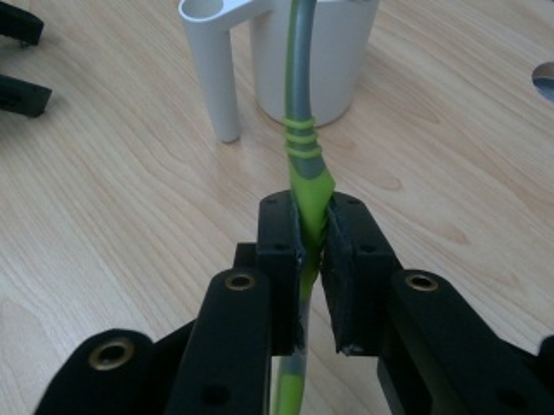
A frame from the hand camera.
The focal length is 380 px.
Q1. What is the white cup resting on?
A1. The white cup is resting on a light wood-grain table.

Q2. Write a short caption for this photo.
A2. A black robotic gripper holds a green and grey toothbrush above a wooden table near a white cup.

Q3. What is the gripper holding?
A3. A green and grey toothbrush

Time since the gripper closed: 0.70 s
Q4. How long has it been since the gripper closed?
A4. 0.70 s

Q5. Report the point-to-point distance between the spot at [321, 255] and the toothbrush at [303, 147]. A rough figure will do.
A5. 3 centimetres

